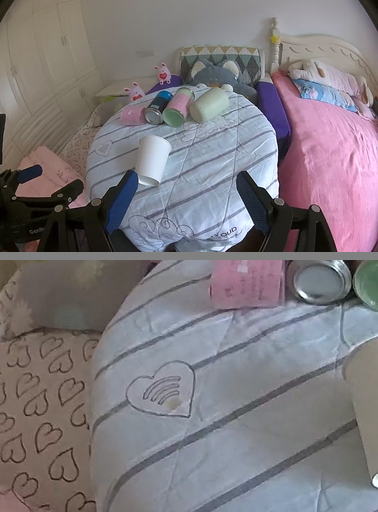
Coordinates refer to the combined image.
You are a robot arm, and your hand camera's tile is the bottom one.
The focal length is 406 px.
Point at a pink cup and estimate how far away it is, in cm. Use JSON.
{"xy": [248, 278], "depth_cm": 36.1}
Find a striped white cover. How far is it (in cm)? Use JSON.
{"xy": [252, 482], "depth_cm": 27.7}
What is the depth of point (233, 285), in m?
0.364
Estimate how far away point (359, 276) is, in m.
0.352
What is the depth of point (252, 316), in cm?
38.9
